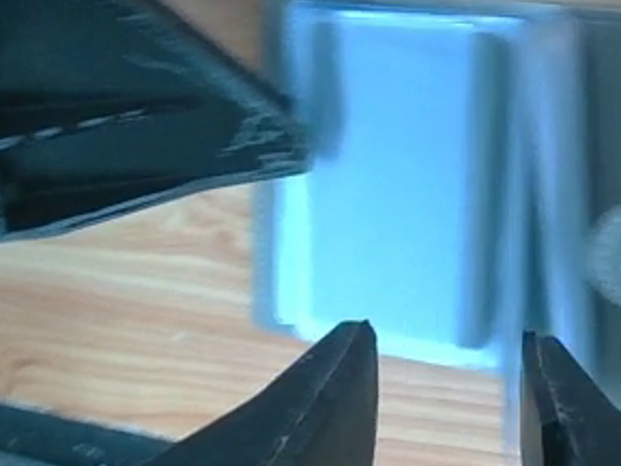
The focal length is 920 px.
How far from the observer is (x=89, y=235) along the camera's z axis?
1.092 feet

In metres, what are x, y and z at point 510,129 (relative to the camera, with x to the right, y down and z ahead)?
(0.052, -0.027, 0.232)

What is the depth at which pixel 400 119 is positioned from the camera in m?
0.24

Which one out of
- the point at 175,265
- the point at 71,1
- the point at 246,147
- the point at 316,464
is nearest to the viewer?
the point at 316,464

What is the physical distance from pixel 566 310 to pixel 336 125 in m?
0.08

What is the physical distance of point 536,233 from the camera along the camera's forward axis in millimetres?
234

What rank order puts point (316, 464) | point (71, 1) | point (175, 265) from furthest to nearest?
point (175, 265)
point (71, 1)
point (316, 464)

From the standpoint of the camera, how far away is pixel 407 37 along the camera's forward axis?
0.24m

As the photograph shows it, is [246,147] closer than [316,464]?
No

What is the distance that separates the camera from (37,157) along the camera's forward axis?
8.74 inches

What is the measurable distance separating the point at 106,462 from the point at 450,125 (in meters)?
0.20

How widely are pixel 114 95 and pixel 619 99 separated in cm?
12.0

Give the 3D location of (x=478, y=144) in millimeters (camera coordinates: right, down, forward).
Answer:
(44, -23, 234)

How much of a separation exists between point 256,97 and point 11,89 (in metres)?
0.05

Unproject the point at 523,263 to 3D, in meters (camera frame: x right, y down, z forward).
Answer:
(0.056, 0.008, 0.237)

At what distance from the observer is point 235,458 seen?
0.304 ft

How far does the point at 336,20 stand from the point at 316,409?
0.544ft

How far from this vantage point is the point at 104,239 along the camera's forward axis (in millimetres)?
330

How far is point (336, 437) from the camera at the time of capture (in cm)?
11.3

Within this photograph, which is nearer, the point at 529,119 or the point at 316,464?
the point at 316,464

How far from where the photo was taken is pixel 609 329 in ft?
0.76

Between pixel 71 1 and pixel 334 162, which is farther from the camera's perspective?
pixel 334 162
